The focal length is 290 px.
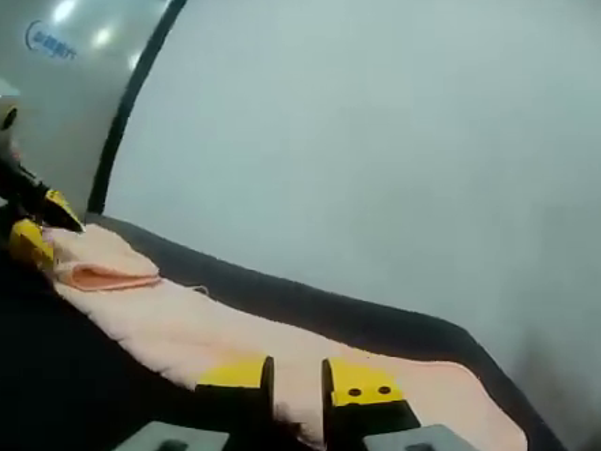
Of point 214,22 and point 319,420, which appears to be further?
point 214,22

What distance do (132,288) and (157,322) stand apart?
3.20 inches

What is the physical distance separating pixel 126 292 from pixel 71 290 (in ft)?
0.201

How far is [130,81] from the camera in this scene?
37.56 inches

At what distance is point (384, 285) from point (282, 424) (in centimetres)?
52.0

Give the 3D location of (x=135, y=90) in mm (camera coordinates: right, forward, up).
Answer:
(-689, 967, 565)

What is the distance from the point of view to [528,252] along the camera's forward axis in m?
0.501

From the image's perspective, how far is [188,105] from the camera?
857 mm

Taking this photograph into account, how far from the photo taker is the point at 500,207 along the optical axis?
0.534 meters

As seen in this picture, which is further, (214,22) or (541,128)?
(214,22)

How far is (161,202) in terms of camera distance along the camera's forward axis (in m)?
0.850

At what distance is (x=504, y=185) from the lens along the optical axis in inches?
20.98

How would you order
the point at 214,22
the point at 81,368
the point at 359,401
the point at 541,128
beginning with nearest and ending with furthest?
the point at 359,401 → the point at 81,368 → the point at 541,128 → the point at 214,22

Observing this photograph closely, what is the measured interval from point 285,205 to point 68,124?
883mm

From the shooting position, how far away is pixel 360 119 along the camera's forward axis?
0.663 meters

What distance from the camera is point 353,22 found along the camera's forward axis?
69.6cm

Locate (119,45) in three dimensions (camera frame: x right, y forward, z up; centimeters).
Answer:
(-73.5, 82.6, 73.0)
